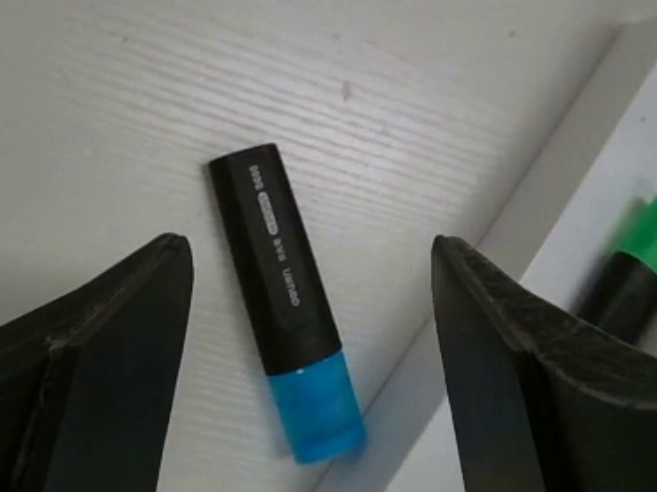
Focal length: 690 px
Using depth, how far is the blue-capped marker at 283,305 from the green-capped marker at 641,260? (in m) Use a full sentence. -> The straight-line distance between the blue-capped marker at 283,305 and the green-capped marker at 641,260 is 0.150 m.
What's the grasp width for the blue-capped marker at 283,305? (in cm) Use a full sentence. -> The span of the blue-capped marker at 283,305 from edge to edge is 2.6 cm.
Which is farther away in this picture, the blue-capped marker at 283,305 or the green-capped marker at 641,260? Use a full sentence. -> Of the two, the blue-capped marker at 283,305 and the green-capped marker at 641,260, the farther is the green-capped marker.
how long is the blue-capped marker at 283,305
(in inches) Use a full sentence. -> At full length, the blue-capped marker at 283,305 measures close to 4.0 in.
